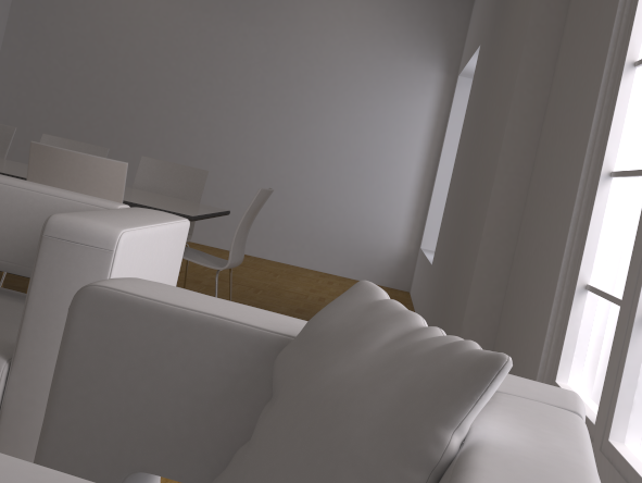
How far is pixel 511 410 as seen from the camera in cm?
120

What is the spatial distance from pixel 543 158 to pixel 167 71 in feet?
22.8

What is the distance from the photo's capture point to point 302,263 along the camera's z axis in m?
10.9

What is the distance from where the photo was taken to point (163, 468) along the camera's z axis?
1.45 meters

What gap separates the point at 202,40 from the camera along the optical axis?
427 inches

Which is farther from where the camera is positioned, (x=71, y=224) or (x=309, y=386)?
(x=71, y=224)

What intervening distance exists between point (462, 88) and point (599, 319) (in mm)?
7521

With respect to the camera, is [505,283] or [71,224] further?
[505,283]

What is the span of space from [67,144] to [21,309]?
13.3 ft

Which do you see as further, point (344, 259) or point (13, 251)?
point (344, 259)

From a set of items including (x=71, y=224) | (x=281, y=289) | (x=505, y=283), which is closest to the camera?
(x=71, y=224)

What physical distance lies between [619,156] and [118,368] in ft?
7.90

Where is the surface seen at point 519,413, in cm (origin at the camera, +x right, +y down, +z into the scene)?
(24, 21, 119)

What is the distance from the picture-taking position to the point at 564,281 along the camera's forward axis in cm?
357

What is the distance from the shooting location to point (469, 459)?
0.93 m

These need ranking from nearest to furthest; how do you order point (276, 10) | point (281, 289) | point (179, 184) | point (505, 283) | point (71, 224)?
point (71, 224)
point (505, 283)
point (179, 184)
point (281, 289)
point (276, 10)

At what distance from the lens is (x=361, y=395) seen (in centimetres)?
112

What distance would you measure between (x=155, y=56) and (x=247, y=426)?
9.92 meters

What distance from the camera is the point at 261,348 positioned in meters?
1.41

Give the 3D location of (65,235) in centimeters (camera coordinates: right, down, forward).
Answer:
(-57, -1, 218)

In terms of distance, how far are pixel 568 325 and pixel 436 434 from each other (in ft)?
8.50

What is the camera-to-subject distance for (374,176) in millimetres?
10811

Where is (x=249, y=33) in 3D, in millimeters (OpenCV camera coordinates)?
(-816, -2362, 10801)
